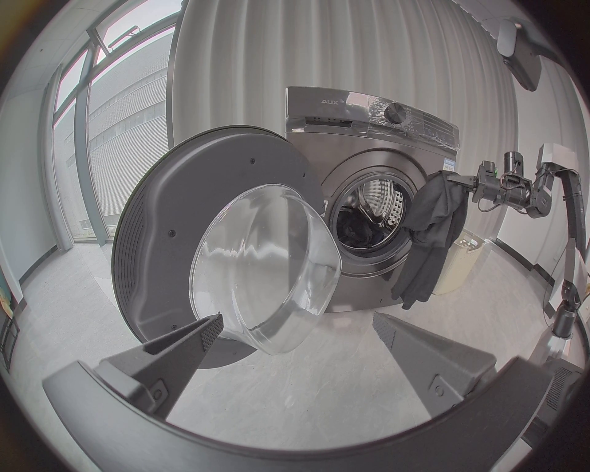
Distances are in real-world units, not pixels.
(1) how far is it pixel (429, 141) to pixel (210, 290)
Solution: 656mm
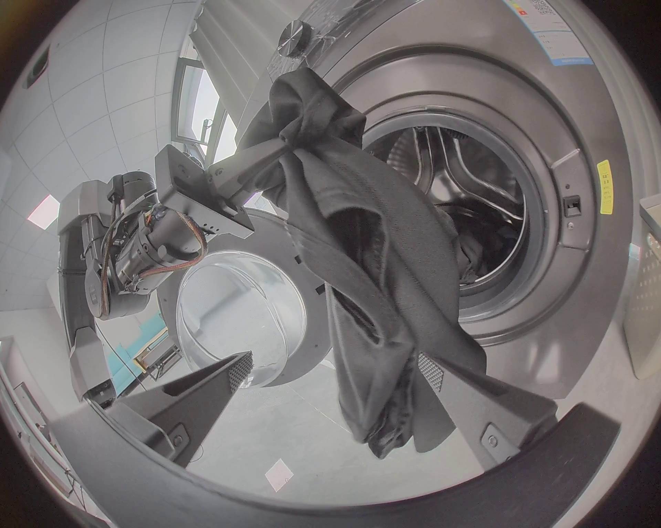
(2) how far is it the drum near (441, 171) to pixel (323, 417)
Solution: 829mm
